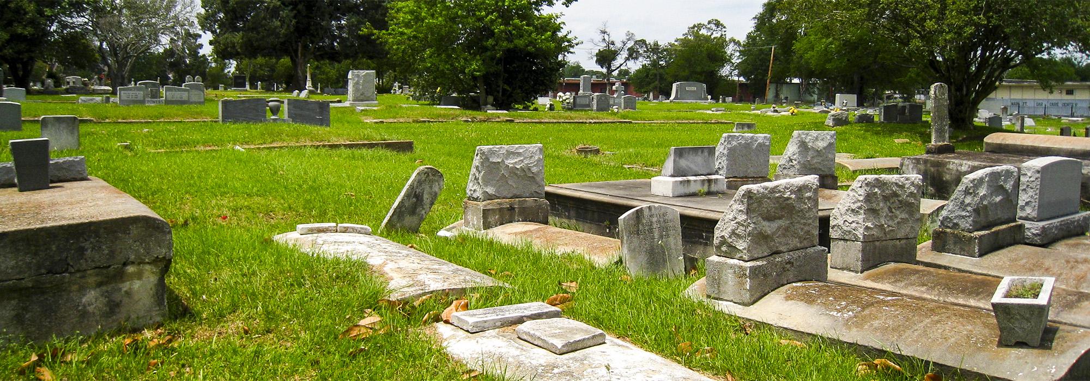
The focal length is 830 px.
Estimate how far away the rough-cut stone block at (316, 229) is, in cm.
652.3
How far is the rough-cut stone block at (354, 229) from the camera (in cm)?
667.2
